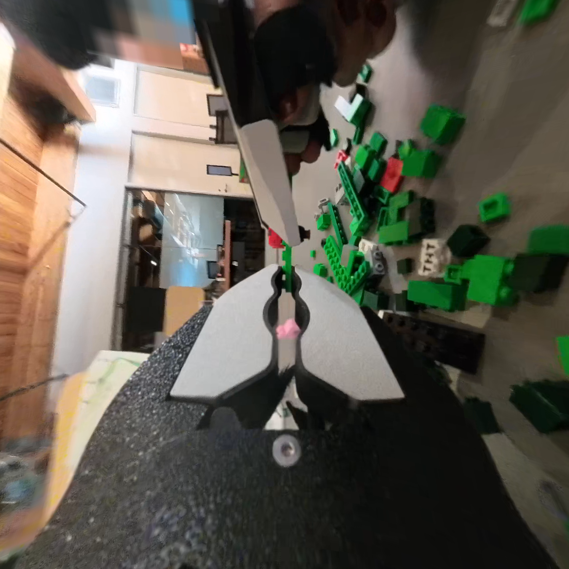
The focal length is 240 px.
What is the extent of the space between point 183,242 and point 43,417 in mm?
2890

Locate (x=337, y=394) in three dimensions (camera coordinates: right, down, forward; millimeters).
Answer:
(14, 30, 65)

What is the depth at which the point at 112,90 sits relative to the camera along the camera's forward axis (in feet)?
12.592

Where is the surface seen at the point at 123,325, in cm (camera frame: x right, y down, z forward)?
(-239.8, 61.4, 354.8)

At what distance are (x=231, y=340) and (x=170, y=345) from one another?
2.0 cm

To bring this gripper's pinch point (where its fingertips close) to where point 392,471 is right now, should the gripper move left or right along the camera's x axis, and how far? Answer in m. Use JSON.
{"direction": "right", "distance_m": 0.021}

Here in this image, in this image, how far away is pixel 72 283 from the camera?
3.371 meters

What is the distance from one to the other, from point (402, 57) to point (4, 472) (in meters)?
3.624

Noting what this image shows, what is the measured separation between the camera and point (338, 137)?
0.218 m

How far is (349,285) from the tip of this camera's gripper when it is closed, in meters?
0.053

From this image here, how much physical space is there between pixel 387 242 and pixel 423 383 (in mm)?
90

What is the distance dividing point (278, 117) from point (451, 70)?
0.081 metres

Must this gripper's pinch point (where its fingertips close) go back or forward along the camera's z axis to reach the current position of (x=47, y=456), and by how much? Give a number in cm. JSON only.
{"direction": "forward", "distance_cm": 273.2}

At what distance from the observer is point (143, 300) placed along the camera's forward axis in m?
1.490

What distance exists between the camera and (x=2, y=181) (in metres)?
2.826

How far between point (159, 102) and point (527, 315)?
5.464 meters

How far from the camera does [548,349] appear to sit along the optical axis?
0.239 ft

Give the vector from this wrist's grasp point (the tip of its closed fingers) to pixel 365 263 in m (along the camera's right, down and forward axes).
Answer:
(0.050, -0.004, 0.004)

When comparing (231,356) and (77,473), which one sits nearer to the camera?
(77,473)

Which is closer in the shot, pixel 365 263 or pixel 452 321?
pixel 452 321

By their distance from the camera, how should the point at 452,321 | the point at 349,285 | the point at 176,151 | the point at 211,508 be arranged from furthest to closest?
the point at 176,151 > the point at 349,285 > the point at 452,321 > the point at 211,508

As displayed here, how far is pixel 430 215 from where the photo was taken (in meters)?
0.114

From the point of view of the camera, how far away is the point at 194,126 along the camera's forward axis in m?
4.110

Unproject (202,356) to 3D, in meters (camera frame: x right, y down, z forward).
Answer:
(-0.025, 0.022, 0.074)

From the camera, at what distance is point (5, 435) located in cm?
289.4

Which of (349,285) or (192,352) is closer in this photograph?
(192,352)

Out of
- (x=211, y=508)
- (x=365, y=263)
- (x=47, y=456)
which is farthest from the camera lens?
(x=47, y=456)
